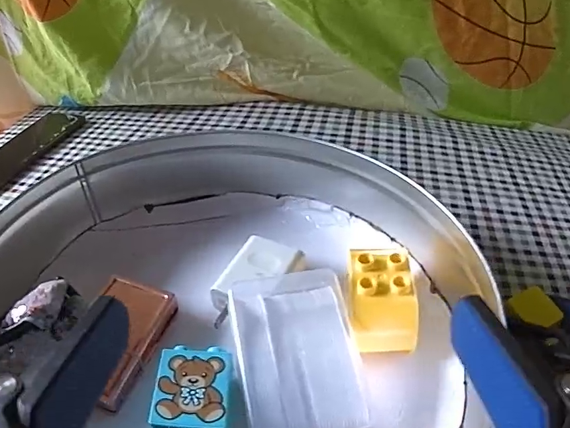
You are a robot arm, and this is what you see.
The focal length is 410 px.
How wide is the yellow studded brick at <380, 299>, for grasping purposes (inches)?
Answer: Something like 1.3 inches.
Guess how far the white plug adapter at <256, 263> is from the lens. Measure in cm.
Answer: Around 22.2 centimeters.
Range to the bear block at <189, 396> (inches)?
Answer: Somewhere near 5.7 inches.
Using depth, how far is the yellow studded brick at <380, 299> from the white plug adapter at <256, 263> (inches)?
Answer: About 2.9 inches, straight-line.
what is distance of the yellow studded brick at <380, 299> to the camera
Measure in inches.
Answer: About 7.0 inches from the camera.
